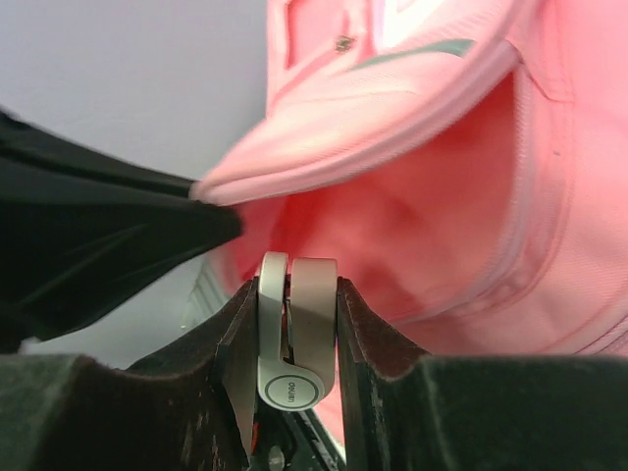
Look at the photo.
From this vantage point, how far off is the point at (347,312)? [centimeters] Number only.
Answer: 11
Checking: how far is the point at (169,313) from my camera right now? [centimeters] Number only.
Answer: 72
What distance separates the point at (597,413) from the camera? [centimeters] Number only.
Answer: 3
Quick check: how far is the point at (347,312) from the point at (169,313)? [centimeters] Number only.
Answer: 69
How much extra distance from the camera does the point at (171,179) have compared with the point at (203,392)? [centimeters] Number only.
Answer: 8
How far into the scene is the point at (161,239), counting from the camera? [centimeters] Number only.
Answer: 14
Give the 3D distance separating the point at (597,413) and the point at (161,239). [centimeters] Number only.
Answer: 14
